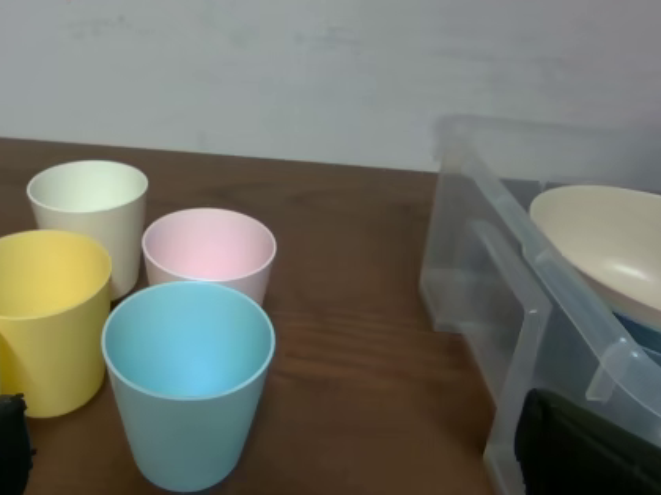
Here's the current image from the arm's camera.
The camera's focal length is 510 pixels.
### Is the pink cup @ (205, 244) less than 0.2 metres away from the gripper tips or not? Reply YES or NO.
NO

### Quick check: fingertips to the blue cup @ (188, 333), along the approach axis, how far? [meters] Digits only.
0.152

### What side-to-side motion aligns the claw with the blue cup @ (188, 333)? [meters] Digits only. Positive means left.
0.040

### From fingertips to the yellow cup @ (30, 278), what's the distance? [meters] Digits only.
0.242

